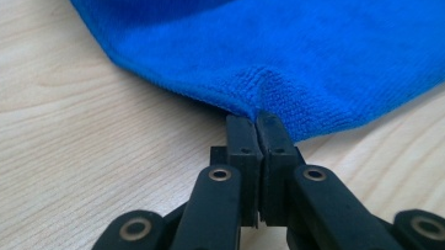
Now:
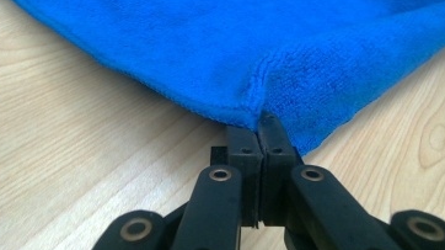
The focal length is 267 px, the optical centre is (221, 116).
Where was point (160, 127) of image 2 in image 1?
hidden
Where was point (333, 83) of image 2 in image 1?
moved
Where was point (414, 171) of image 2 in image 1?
out of view
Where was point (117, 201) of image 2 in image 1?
out of view
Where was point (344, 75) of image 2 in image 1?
moved
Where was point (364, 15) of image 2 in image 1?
out of view
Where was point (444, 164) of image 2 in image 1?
out of view
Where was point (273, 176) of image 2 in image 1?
on the gripper
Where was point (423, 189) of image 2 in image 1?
out of view
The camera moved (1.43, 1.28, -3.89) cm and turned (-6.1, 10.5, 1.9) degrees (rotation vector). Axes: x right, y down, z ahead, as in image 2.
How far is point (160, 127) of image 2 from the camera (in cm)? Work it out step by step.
Match in image 1: hidden, so can't triangulate
Depth ≈ 15.1 cm
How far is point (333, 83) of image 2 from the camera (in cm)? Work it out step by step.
Match in image 1: it moved, so can't triangulate
Depth ≈ 13.4 cm
